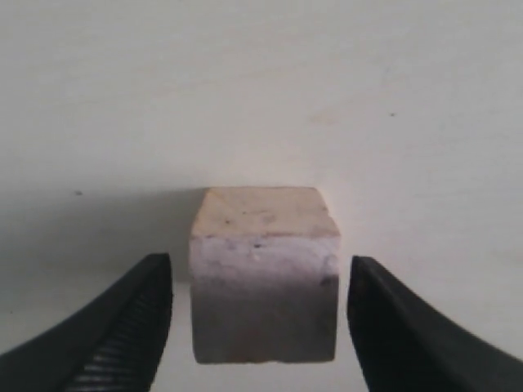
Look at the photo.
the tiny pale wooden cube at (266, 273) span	55 millimetres
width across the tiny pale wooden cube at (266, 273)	38 millimetres
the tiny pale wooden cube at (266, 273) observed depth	104 millimetres
